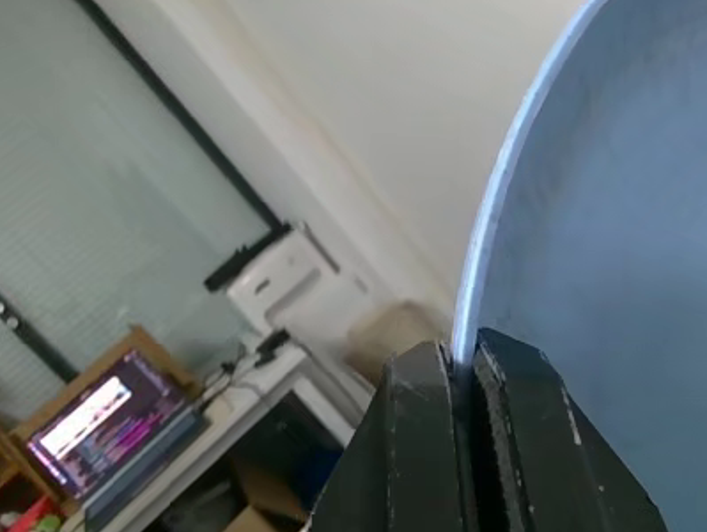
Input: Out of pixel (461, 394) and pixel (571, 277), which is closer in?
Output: pixel (461, 394)
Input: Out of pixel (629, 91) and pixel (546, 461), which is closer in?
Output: pixel (546, 461)
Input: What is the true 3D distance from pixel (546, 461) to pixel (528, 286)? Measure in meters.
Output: roughly 0.050 metres
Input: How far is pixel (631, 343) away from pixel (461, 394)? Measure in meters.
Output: roughly 0.049 metres
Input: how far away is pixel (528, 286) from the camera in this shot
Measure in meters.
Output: roughly 0.112 metres
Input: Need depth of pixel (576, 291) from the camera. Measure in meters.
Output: roughly 0.117 metres
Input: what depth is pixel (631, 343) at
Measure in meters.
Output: roughly 0.118 metres
